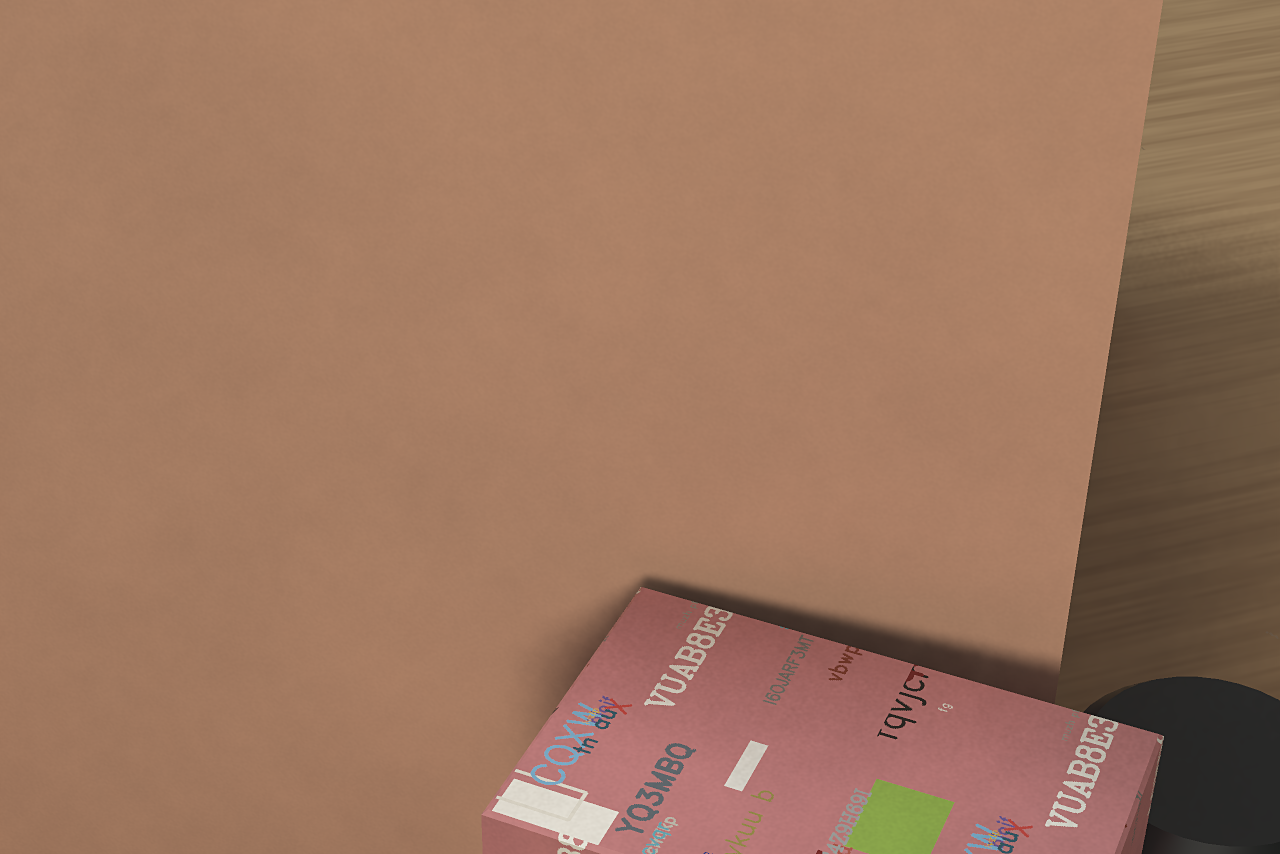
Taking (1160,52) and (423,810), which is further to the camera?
(1160,52)

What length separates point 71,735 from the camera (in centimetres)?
48.4

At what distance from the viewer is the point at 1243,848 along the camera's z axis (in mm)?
401

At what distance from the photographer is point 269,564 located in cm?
44.3

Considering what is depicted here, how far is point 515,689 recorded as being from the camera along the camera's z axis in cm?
44.6

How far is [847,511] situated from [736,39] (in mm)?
90

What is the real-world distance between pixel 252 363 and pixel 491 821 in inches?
3.95

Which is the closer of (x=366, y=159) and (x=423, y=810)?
(x=366, y=159)

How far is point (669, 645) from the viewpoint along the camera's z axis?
402 mm

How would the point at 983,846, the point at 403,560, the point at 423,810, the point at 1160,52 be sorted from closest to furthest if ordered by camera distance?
1. the point at 983,846
2. the point at 403,560
3. the point at 423,810
4. the point at 1160,52

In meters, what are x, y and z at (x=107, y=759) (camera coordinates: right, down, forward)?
(-0.112, 0.070, 0.486)

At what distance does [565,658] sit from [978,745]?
0.296 ft

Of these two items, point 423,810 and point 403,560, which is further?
point 423,810

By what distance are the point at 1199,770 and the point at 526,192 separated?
16.1cm

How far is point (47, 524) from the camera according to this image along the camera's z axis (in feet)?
1.482

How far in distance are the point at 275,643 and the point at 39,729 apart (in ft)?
0.218

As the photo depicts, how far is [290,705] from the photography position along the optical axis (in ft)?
1.520

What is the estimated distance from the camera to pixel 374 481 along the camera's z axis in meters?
0.425

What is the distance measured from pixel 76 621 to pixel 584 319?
0.456 feet

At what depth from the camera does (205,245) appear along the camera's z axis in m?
0.404

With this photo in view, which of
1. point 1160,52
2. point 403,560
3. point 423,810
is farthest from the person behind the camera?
point 1160,52

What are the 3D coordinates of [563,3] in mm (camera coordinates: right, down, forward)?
(-12, -66, 361)

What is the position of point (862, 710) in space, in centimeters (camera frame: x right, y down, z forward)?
(3.8, 4.8, 38.9)
